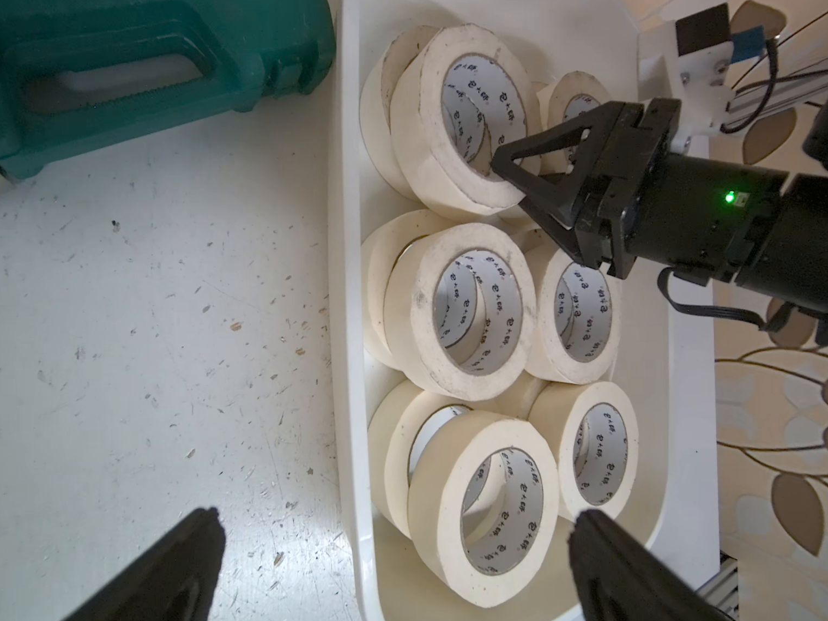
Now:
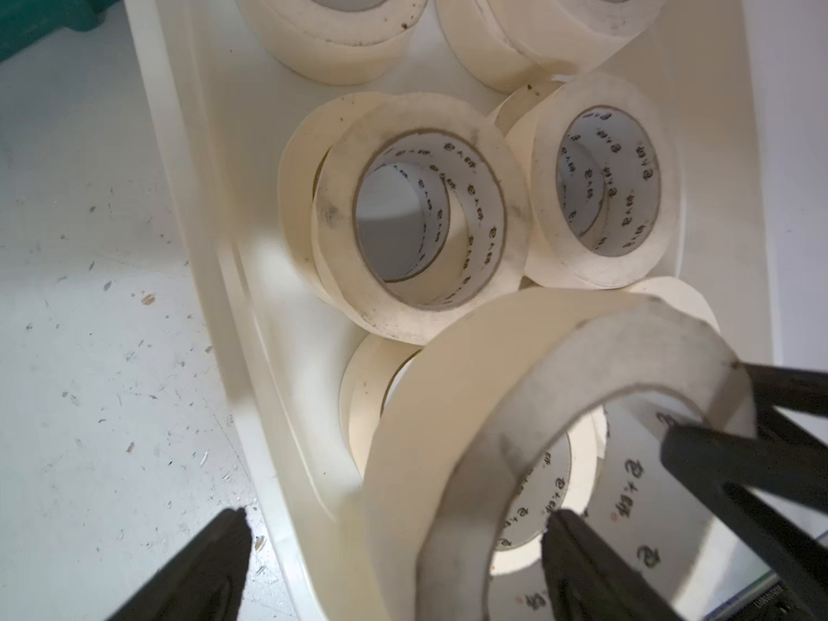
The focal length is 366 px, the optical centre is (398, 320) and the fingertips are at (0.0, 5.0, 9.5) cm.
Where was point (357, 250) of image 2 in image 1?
[433, 326]
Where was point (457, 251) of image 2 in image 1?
[478, 330]
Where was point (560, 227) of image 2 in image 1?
[554, 335]
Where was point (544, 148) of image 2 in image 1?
[549, 277]
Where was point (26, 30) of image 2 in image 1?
[215, 109]
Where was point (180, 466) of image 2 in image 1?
[228, 477]
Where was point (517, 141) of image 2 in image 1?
[531, 265]
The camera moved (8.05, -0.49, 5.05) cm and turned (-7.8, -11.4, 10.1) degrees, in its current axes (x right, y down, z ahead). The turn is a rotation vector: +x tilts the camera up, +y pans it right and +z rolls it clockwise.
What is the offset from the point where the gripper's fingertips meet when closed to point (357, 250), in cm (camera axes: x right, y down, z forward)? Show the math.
Same point in image 1: (433, 326)
Lens distortion: small
With the camera's turn undone = (433, 326) rotated by (7.8, 11.4, -10.1) degrees = (505, 262)
Shift in x = 505 - 357 = 148 px
Pixels from centre = 505 - 398 = 107 px
Depth = (focal length · move right - pixels from centre · move ahead) / shift = (366 · 8.05 - 107 · 5.05) / 148 = (2946.3 - 540.35) / 148 = 2405.95 / 148 = 16.3 cm
Right of the camera ≈ -1.8 cm
Down from the camera ≈ -2.9 cm
Offset = (right, down, depth) - fingertips = (-1.8, -2.9, 16.3) - (0.0, 5.0, 9.5) = (-1.8, -7.9, 6.8) cm
Is that point where the fingertips would close? no
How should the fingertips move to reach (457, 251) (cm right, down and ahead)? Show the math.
Same point in image 1: (478, 330)
Lens distortion: small
With the camera's turn undone = (478, 330) rotated by (7.8, 11.4, -10.1) degrees = (556, 257)
Shift in x = 556 - 457 = 99 px
Pixels from centre = 556 - 398 = 158 px
Depth = (focal length · move right - pixels from centre · move ahead) / shift = (366 · 8.05 - 158 · 5.05) / 99 = (2946.3 - 797.9) / 99 = 2148.4 / 99 = 21.7 cm
Right of the camera ≈ 3.5 cm
Down from the camera ≈ -3.8 cm
Offset = (right, down, depth) - fingertips = (3.5, -3.8, 21.7) - (0.0, 5.0, 9.5) = (3.5, -8.8, 12.2) cm
Is that point where the fingertips would close? no
